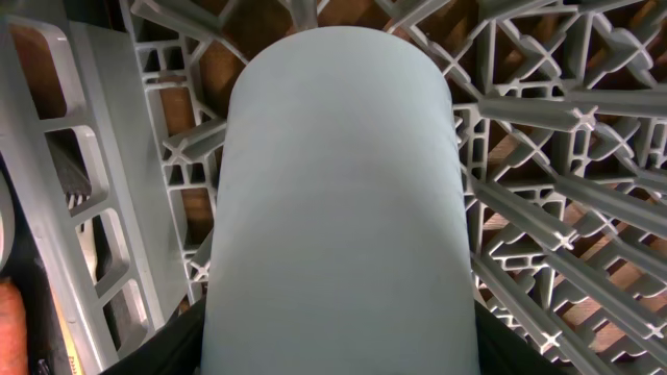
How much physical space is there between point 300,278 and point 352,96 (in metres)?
0.04

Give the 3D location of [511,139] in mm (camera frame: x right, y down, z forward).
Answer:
(116, -31, 216)

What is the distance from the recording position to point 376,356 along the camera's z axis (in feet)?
0.19

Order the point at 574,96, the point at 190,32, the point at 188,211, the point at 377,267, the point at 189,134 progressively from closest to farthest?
the point at 377,267, the point at 189,134, the point at 190,32, the point at 574,96, the point at 188,211

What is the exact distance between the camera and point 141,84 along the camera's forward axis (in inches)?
7.50

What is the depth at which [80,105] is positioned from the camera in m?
0.15

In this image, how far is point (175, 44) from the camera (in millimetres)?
188

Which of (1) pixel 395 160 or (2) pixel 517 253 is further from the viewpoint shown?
(2) pixel 517 253

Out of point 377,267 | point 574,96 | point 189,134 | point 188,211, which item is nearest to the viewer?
point 377,267

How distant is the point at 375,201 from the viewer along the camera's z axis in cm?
6.4

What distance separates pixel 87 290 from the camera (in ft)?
0.47

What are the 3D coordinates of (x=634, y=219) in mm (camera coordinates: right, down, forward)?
(151, 16, 166)

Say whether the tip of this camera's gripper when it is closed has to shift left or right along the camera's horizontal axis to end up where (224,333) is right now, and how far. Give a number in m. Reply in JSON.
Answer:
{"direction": "left", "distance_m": 0.020}

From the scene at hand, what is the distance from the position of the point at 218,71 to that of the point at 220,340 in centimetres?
17.4

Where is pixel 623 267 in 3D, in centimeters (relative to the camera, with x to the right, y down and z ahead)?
(22.3, 6.1, 25.5)

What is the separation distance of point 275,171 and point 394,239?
2.6cm

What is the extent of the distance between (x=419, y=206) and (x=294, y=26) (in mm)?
165

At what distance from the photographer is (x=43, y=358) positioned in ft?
0.86

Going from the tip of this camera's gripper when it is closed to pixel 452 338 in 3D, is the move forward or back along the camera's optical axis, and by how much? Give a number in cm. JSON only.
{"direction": "back", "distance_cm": 3.0}

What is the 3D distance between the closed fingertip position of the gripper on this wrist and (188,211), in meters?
0.17

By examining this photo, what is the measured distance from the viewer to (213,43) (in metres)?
0.20

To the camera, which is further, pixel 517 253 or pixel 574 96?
pixel 517 253

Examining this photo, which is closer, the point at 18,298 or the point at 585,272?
the point at 585,272

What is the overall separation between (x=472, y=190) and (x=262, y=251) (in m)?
0.19

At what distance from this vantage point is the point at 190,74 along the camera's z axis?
0.631 ft

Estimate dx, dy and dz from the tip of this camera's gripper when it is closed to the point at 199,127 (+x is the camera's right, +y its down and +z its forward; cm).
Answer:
(-6.2, -6.3, 6.7)

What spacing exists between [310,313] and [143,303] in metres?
0.16
